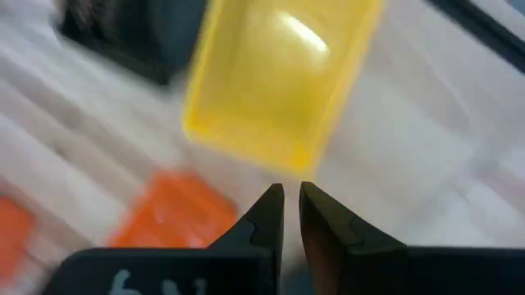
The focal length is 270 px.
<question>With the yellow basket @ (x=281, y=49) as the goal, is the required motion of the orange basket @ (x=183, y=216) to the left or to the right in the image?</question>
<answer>Right.</answer>
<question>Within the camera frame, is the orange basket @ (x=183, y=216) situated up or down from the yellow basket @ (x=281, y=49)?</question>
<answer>Down.</answer>
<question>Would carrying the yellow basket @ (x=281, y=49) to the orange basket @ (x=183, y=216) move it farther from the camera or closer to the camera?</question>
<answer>Farther.</answer>
